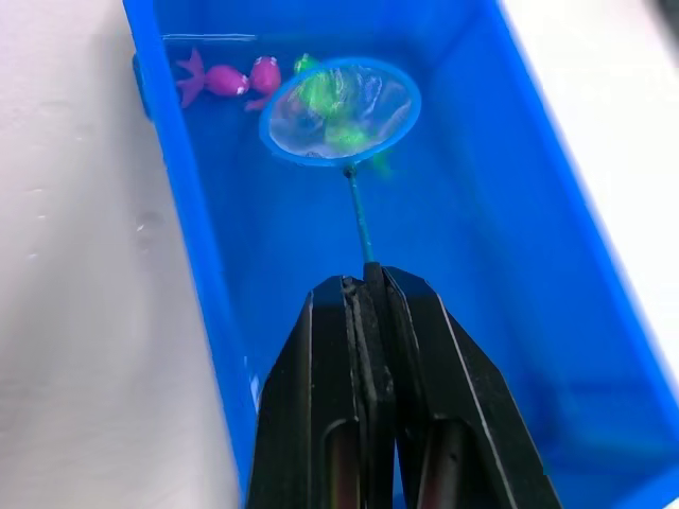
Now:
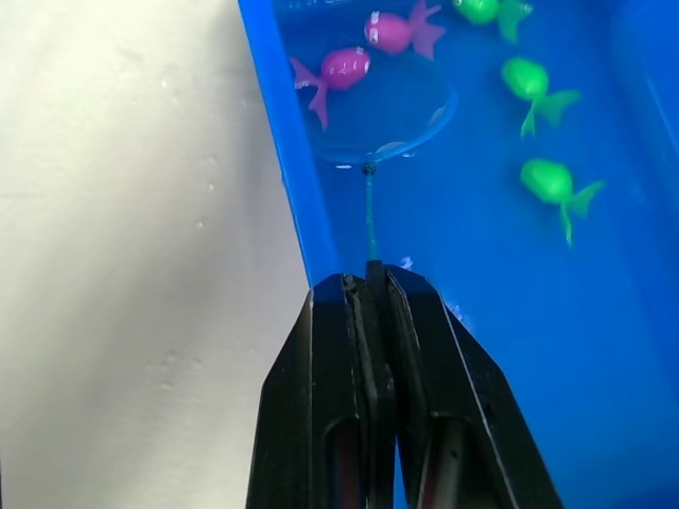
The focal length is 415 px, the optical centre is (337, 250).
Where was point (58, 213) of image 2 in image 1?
out of view
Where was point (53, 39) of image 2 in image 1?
out of view
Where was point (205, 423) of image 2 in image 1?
[51, 442]
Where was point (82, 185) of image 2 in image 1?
out of view
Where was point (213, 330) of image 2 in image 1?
[57, 341]
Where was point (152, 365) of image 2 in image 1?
out of view
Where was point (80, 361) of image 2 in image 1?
out of view
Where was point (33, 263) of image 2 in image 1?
out of view
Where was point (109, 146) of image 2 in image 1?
out of view
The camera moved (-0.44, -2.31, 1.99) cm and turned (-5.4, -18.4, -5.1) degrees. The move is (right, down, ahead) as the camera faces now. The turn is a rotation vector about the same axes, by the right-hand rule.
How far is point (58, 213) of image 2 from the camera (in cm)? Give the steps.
Match in image 1: out of view, so can't triangulate
Depth ≈ 19.4 cm
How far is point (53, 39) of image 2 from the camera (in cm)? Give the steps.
Match in image 1: out of view, so can't triangulate
Depth ≈ 21.0 cm
